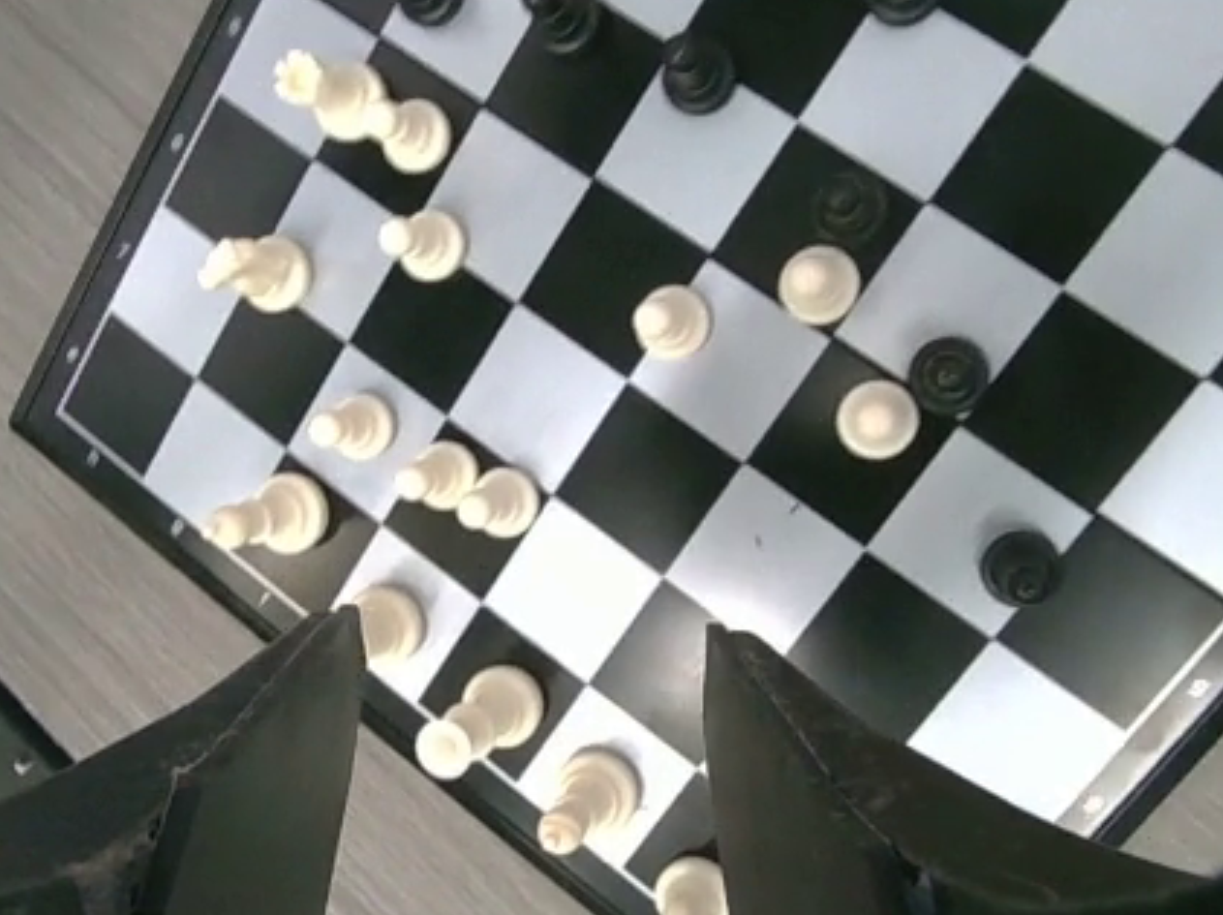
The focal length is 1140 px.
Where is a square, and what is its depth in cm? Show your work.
Pixel: (1018, 187)
Edges: (1001, 243), (1092, 108)
Apparent size = √((1092 - 1001)² + (243 - 108)²) = 163 px
Actual size ≈ 2.9 cm
Depth = focal length · actual size / apparent size = 1140 · 2.9 / 163 = 20.3 cm
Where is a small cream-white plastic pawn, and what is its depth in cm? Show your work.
Pixel: (596, 782)
Edges: (558, 791), (627, 820)
Apparent size = √((627 - 558)² + (820 - 791)²) = 75 px
Actual size ≈ 1.7 cm
Depth = focal length · actual size / apparent size = 1140 · 1.7 / 75 = 25.8 cm
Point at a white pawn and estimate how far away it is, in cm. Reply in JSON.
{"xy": [495, 716], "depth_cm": 25.8}
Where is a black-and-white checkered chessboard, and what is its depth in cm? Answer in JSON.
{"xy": [1172, 164], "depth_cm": 21.2}
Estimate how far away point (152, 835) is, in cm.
7.9
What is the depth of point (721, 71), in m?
0.230
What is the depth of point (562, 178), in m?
0.250
